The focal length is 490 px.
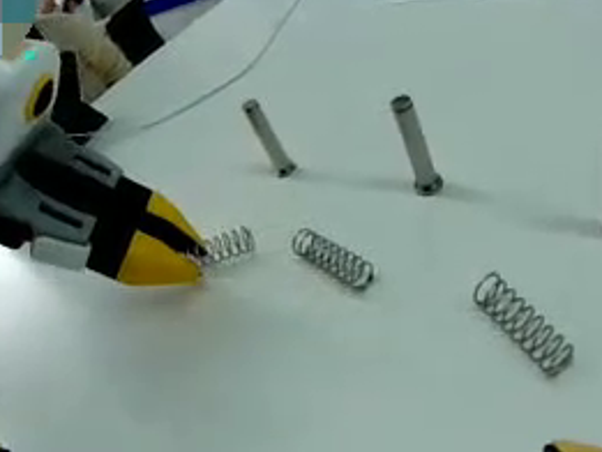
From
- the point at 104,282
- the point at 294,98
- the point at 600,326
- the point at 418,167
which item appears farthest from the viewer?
the point at 294,98

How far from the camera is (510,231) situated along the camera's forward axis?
8.81 inches

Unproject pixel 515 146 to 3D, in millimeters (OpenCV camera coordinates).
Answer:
(127, -47, 266)

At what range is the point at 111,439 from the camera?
228 millimetres

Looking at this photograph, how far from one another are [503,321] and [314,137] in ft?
0.728

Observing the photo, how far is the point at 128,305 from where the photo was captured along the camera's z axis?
0.310 meters

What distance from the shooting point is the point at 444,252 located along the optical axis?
234mm

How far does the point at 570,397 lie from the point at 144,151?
1.514 ft

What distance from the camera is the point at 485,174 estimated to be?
0.260 metres

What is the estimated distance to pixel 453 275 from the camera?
0.725 ft

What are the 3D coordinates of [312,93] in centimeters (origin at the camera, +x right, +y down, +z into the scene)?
(1.1, -11.8, 42.4)

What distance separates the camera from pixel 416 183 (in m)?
0.270

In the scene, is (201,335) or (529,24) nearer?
(201,335)

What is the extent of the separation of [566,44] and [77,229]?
1.194ft

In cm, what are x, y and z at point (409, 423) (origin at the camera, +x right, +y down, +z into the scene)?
(4.3, 7.7, 17.7)

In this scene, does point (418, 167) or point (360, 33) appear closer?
point (418, 167)

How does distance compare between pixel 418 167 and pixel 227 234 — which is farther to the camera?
pixel 227 234

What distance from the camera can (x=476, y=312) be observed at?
0.658ft

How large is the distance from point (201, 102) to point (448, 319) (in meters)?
0.410

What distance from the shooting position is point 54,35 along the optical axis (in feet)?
3.117

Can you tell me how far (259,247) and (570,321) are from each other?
0.184 m

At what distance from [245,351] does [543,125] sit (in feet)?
0.715

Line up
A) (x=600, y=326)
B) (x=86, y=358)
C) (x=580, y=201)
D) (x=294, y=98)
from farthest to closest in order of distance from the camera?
(x=294, y=98), (x=86, y=358), (x=580, y=201), (x=600, y=326)
